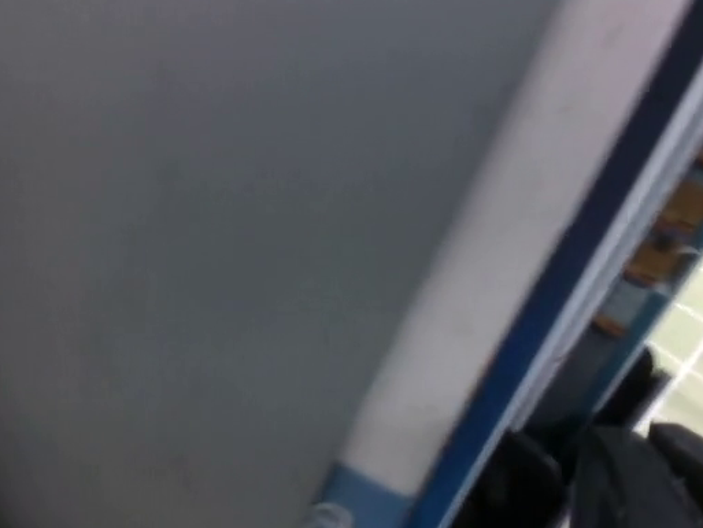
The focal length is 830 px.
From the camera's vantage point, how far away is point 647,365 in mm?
365

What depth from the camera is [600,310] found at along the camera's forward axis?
1.073 ft

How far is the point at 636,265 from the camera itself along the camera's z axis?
1.026ft

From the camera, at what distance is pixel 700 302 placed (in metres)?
0.58

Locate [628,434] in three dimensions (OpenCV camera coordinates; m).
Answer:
(0.036, 0.022, 0.112)

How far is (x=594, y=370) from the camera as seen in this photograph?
13.53 inches

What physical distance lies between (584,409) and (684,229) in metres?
0.09

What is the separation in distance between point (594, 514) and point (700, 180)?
0.21 metres

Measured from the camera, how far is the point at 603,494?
0.10 meters

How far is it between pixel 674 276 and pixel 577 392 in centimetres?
6.8

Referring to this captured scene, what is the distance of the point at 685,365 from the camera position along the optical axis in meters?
0.53

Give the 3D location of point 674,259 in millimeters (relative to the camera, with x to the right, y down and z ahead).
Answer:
(117, -1, 308)

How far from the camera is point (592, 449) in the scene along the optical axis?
10.9 centimetres

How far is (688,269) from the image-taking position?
1.018 ft

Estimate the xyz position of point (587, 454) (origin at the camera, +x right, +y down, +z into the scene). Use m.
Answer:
(0.031, 0.025, 0.111)
